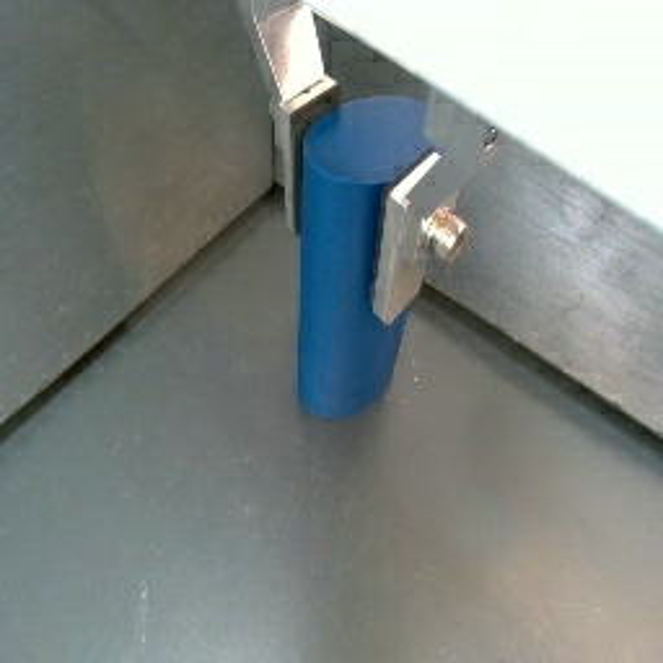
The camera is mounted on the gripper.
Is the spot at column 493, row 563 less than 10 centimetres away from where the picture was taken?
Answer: no
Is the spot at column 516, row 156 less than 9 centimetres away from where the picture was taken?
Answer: no
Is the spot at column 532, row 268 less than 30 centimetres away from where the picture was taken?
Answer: yes
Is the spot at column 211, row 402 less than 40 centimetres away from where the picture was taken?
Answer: yes
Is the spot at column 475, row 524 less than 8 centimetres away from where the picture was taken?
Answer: no
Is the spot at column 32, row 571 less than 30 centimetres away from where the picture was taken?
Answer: yes
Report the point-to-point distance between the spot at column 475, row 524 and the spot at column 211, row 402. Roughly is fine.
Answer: about 13 centimetres
